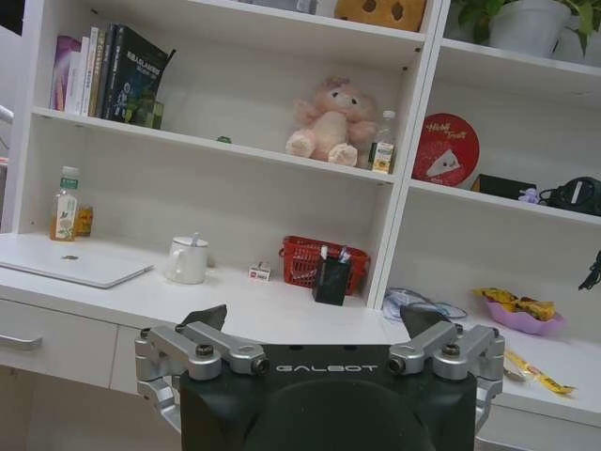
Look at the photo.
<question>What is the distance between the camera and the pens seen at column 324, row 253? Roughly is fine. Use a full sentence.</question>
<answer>The depth of the pens seen at column 324, row 253 is 966 millimetres.</answer>
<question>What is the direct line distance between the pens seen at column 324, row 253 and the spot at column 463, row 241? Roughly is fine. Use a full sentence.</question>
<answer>In the real scene, the pens seen at column 324, row 253 and the spot at column 463, row 241 are separated by 499 millimetres, point to point.</answer>
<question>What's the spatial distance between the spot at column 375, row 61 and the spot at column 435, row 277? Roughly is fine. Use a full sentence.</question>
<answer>The Euclidean distance from the spot at column 375, row 61 to the spot at column 435, row 277 measures 691 millimetres.</answer>
